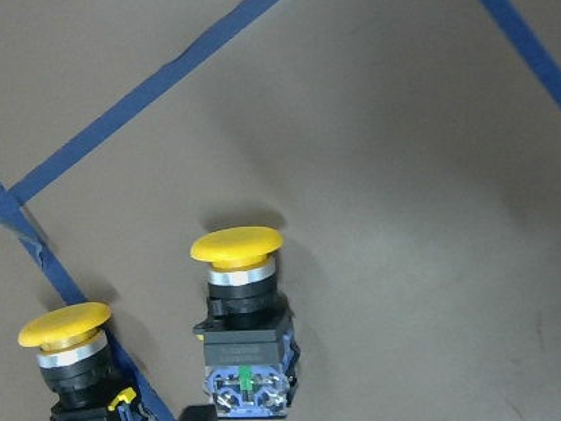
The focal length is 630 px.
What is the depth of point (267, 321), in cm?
26.6
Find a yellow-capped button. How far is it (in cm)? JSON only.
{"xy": [239, 248], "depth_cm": 25.5}
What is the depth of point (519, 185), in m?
0.272
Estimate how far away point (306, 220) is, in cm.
28.4
